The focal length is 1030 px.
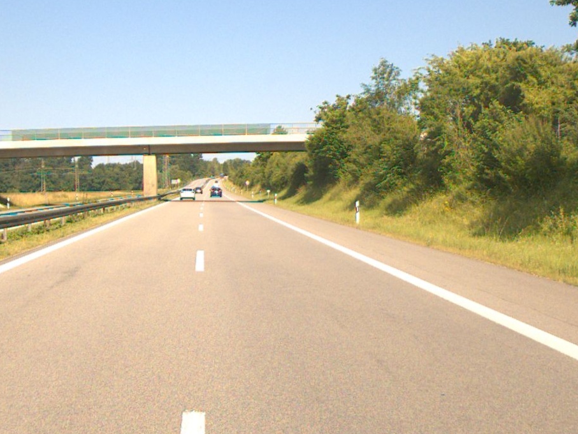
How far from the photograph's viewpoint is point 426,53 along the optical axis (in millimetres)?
52150

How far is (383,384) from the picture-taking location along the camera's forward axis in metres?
8.16

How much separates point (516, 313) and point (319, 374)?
5.13m

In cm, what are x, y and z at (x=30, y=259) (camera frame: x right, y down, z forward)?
(-540, 84, 2126)

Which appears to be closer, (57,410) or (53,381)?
(57,410)

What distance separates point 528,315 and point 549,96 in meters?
34.7

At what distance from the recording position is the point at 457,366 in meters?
8.97

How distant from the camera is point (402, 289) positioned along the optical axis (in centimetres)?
1567

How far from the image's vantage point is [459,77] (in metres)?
51.4

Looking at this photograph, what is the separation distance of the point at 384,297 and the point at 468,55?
127 feet

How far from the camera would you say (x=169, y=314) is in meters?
12.3

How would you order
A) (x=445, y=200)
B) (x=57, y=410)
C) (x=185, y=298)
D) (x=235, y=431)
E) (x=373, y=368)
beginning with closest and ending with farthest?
(x=235, y=431) → (x=57, y=410) → (x=373, y=368) → (x=185, y=298) → (x=445, y=200)

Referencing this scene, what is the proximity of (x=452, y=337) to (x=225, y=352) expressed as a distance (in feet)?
8.26

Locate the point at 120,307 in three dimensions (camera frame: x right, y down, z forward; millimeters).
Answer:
(-2147, 1088, 13014)

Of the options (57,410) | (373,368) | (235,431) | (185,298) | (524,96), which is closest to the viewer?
(235,431)

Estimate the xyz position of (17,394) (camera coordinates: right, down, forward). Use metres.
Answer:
(-2.00, 1.24, 7.53)

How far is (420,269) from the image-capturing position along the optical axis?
19.3 metres

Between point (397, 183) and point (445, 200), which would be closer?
point (445, 200)

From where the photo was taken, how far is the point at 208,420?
6742 mm

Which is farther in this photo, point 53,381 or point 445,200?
point 445,200

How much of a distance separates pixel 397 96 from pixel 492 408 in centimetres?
5448

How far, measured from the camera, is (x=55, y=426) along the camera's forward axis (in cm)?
654

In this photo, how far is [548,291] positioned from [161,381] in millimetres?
8905
